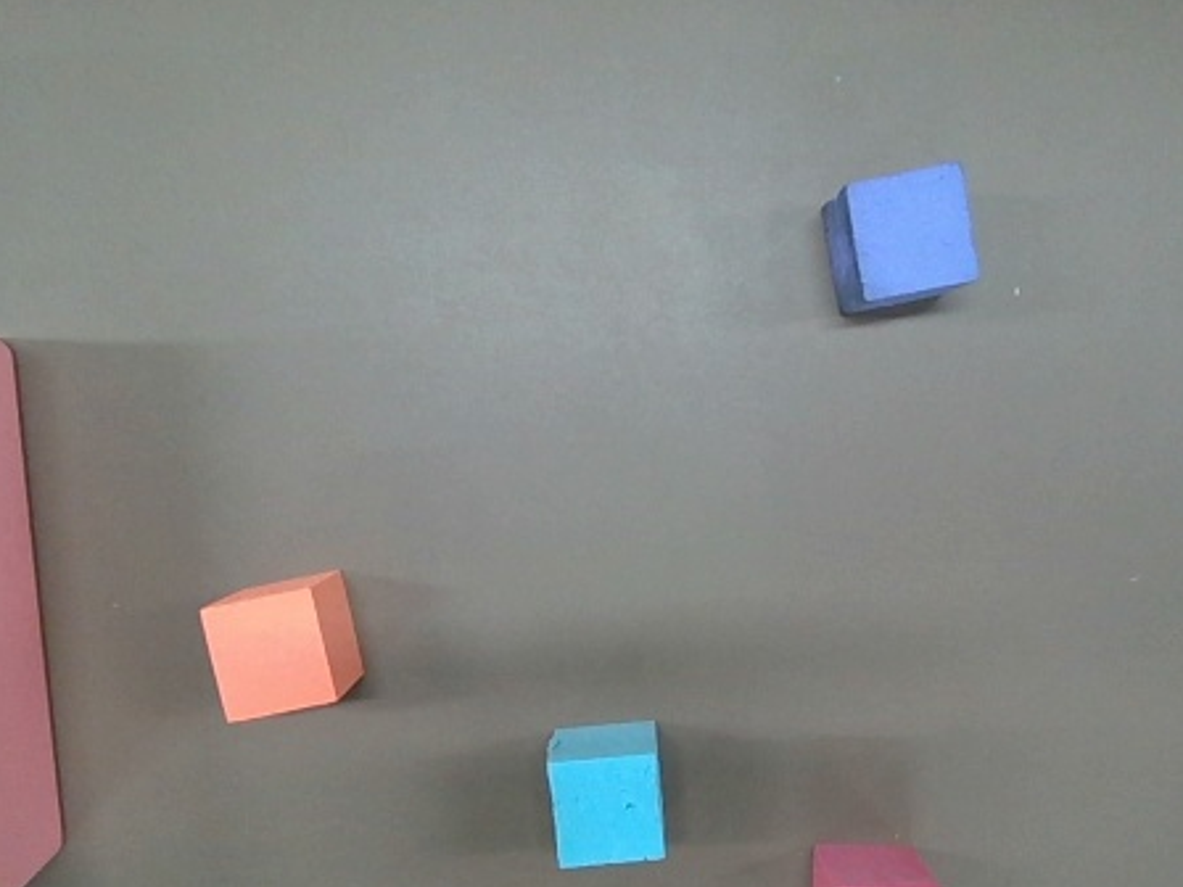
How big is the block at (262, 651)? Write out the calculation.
Real size ≈ 7.6 cm
Endpoints: (213, 662), (355, 631)
Size in pixels = √((355 - 213)² + (662 - 631)²) = 145 px
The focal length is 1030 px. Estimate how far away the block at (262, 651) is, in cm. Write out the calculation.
Distance = focal length × real size / size in pixels = 1030 × 7.6 / 145 = 54.0 cm
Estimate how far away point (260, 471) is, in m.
0.577
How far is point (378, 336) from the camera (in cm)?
56.8
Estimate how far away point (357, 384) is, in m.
0.571
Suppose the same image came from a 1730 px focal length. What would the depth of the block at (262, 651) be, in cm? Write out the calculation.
Distance = focal length × real size / size in pixels = 1730 × 7.6 / 145 = 90.7 cm
